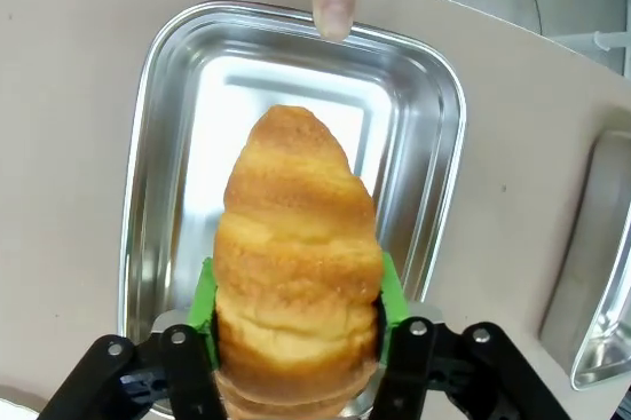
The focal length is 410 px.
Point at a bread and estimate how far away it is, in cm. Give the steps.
Pixel: (296, 248)
Opposite edges: (214, 262), (381, 262)
Apparent size = 381 - 214 = 167 px
Real size ~ 4.9 cm
Distance = focal length * real size / apparent size = 410 * 4.9 / 167 = 12.0 cm
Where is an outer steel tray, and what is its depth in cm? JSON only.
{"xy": [593, 323], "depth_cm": 18.8}
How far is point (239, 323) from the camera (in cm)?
10.9
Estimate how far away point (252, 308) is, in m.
0.108
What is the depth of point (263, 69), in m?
0.195
